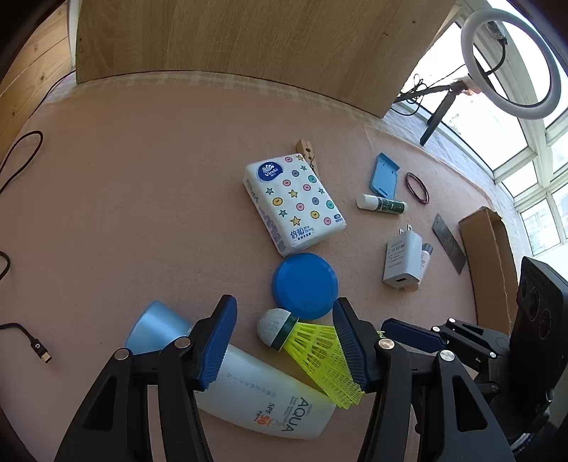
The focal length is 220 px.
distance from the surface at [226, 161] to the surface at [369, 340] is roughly 17.9 cm
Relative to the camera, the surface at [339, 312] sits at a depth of 10.5 cm.
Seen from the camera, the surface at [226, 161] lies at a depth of 18.5 cm.
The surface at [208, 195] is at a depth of 16.8 cm.
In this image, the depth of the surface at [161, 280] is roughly 13.3 cm.
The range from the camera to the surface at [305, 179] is 16.9 cm.
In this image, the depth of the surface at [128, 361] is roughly 5.8 cm.
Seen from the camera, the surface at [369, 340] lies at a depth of 7.8 cm.
